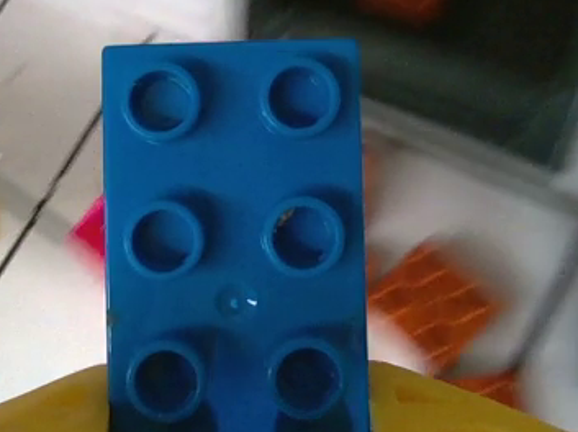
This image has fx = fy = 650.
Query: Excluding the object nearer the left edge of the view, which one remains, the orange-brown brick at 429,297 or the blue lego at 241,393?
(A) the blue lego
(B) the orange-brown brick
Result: (B) the orange-brown brick
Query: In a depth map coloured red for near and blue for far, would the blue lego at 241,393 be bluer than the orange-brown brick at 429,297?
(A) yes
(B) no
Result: (B) no
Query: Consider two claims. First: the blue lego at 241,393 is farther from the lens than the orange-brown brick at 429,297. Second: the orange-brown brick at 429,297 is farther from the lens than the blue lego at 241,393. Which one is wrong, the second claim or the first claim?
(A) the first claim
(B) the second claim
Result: (A) the first claim
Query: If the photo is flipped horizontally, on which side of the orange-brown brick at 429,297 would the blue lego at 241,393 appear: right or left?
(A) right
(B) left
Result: (A) right
